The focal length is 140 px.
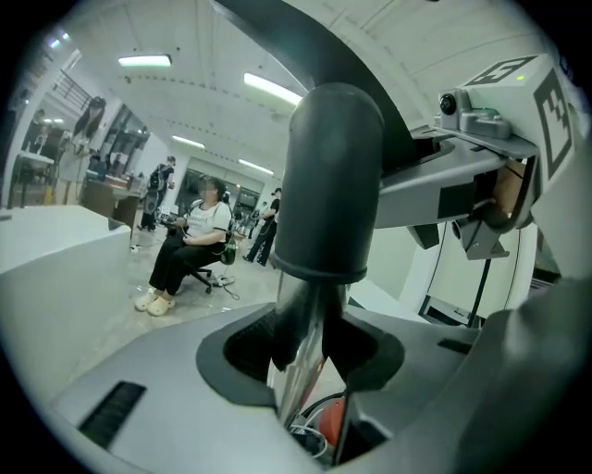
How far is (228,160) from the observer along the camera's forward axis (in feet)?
15.054

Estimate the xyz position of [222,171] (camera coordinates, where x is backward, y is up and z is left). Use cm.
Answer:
(-460.1, 234.0, 283.4)

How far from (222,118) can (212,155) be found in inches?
96.43

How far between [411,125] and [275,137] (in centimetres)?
286.7

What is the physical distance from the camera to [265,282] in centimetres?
213.3

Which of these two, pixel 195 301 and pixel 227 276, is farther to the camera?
pixel 227 276

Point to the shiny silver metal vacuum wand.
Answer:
(298, 311)

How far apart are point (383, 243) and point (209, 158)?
6.113 meters

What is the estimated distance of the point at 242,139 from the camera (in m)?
3.419

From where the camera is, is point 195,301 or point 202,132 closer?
point 195,301

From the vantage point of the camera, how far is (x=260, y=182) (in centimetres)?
499.3

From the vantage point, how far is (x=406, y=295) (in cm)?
113.7

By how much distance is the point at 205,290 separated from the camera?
129.1 centimetres

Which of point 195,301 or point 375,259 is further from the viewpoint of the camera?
point 375,259

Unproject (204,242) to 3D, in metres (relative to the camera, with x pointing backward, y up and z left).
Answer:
(-1.068, -0.068, 0.800)

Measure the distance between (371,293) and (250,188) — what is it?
5032 mm

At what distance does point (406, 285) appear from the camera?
46.13 inches

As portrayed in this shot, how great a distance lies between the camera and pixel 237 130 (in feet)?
9.951
